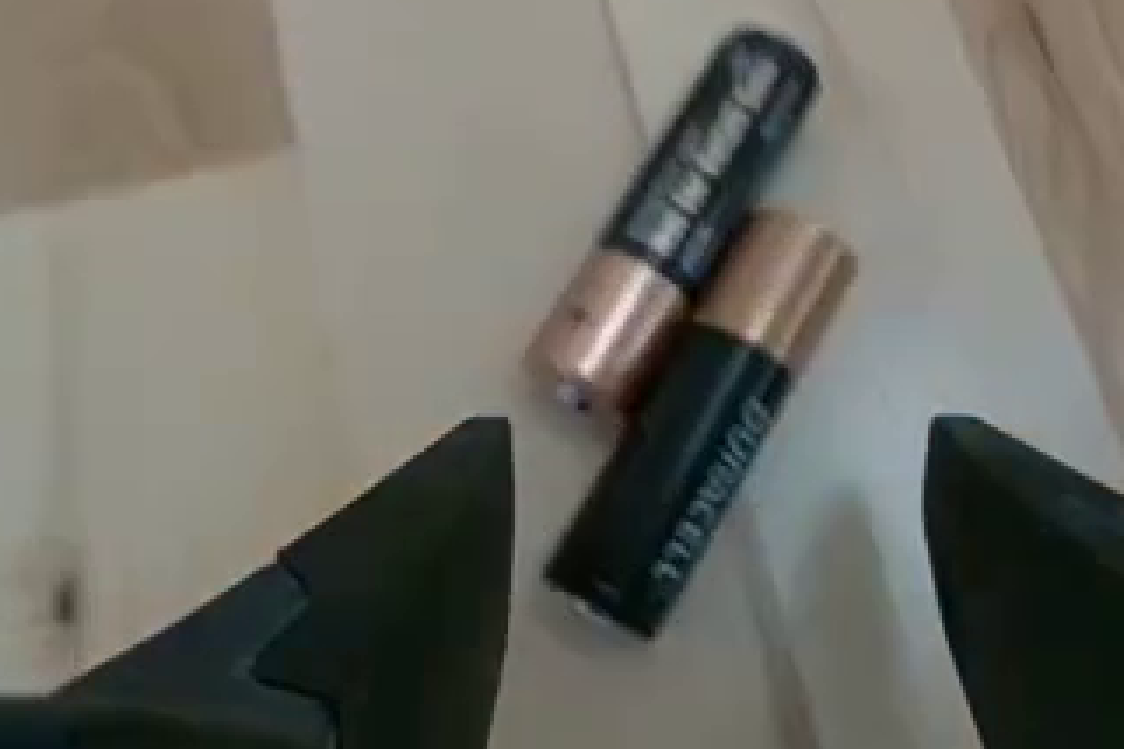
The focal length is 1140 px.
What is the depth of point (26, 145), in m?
0.141
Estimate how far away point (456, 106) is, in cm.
14.2
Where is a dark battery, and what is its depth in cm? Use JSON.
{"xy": [635, 544], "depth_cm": 11.5}
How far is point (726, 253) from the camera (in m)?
0.129
